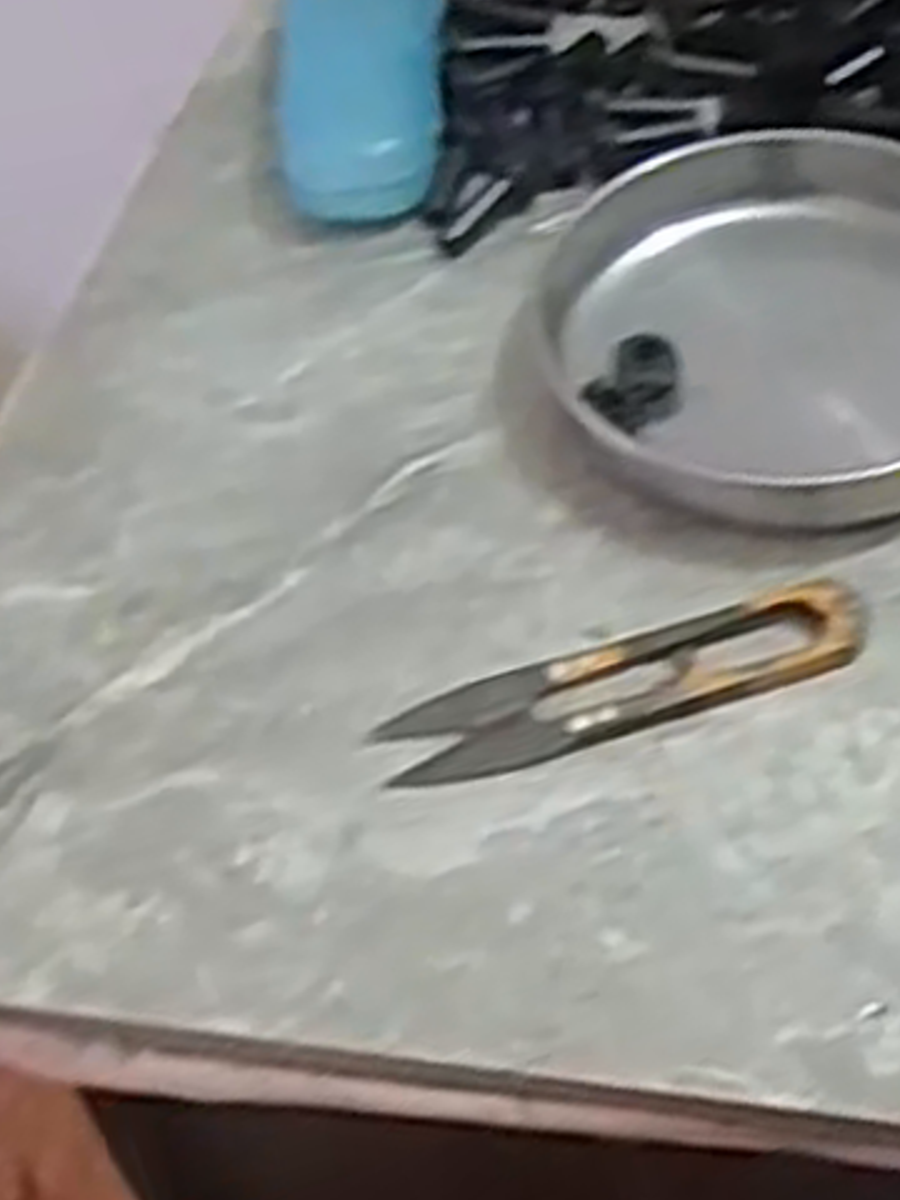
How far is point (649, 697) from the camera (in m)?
0.423
